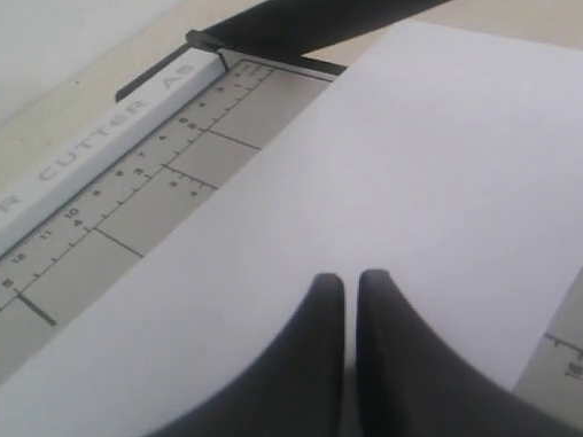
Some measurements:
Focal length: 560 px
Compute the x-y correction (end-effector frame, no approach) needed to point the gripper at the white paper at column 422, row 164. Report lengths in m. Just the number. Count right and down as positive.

(0.020, -0.017)

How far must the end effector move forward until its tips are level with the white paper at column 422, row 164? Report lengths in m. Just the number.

0.063

